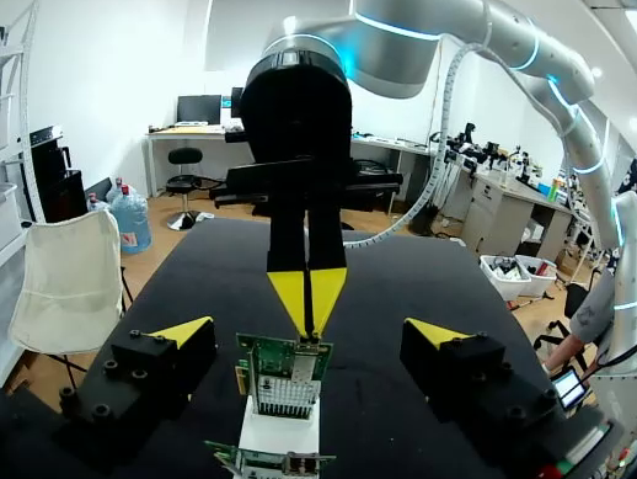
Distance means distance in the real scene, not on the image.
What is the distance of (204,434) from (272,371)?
0.463ft

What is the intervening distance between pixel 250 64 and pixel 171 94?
100.1 centimetres

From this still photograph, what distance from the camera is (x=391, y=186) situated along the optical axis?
179 millimetres

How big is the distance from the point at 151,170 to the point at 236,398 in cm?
284.9

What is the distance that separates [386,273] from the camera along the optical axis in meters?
0.49

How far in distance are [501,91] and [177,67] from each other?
392.8 cm

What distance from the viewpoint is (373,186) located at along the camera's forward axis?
0.17m

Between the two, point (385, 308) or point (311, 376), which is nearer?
point (311, 376)

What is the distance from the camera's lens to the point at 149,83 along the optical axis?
6.168ft

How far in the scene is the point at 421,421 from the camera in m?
0.23

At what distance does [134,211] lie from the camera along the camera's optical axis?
1.49m

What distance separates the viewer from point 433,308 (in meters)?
0.41

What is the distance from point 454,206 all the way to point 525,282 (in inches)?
42.06

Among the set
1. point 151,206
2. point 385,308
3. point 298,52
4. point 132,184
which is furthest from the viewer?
point 151,206

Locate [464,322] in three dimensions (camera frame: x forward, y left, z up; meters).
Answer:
(0.382, -0.253, -0.145)

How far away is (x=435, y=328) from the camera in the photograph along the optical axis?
9.4 cm

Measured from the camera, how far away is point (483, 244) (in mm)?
1659

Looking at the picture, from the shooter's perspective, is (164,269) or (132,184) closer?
(164,269)

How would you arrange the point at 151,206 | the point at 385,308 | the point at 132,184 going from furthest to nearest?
the point at 151,206, the point at 132,184, the point at 385,308

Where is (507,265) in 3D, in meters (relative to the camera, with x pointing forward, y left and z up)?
(1.606, -1.460, -0.217)

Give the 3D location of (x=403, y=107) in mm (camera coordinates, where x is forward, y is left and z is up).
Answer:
(2523, -976, 1460)

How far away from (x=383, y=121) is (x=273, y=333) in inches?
109.67

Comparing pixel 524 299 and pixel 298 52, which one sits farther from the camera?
pixel 524 299
